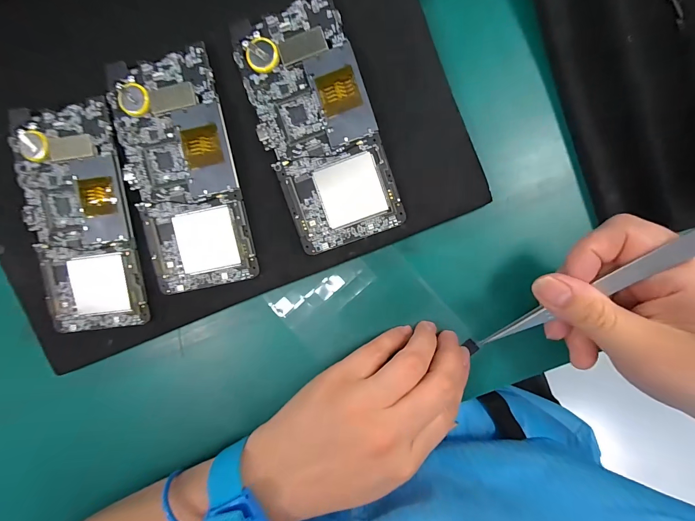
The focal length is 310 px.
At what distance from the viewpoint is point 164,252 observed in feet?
0.714

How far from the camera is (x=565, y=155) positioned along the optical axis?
0.214m

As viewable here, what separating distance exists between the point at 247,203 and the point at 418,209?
0.117m

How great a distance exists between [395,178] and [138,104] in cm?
17.4

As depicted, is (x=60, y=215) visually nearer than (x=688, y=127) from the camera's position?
No

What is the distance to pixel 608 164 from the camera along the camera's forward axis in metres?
0.200

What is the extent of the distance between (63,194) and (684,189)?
1.267 feet

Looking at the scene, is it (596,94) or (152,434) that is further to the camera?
(152,434)

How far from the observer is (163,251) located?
218 millimetres

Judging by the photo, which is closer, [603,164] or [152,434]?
[603,164]

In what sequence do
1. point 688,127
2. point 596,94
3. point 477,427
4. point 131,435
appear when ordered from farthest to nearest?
point 131,435
point 477,427
point 596,94
point 688,127

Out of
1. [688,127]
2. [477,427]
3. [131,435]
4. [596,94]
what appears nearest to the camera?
[688,127]

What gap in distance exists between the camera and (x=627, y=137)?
0.191 metres

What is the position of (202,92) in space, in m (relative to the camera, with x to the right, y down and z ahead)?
(-0.094, -0.109, 0.203)

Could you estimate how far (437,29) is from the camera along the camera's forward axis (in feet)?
0.737

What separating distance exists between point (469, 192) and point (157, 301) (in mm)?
231

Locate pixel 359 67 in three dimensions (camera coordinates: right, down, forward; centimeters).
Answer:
(0.8, -12.2, 19.9)

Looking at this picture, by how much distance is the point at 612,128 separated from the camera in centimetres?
19.6

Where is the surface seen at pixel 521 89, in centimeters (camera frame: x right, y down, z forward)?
(12.2, -12.0, 21.9)

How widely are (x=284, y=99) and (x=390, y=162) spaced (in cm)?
8.0

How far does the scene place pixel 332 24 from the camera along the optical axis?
0.196 meters

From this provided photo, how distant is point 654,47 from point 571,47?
42 mm

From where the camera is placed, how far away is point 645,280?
0.497ft
